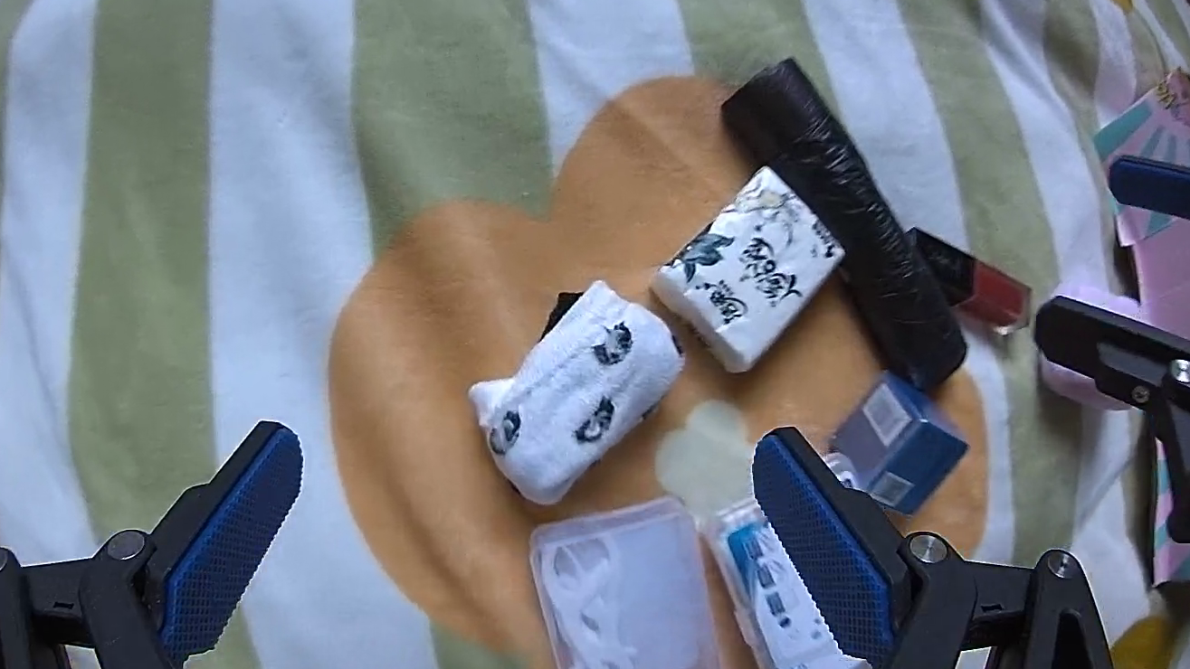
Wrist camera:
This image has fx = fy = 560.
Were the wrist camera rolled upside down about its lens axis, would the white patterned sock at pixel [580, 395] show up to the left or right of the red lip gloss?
Right
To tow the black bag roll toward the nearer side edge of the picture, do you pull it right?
Yes
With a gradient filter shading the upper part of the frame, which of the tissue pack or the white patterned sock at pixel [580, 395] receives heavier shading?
The tissue pack
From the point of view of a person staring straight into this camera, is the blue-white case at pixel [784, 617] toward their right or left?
Left
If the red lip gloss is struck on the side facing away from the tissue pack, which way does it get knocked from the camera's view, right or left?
Left
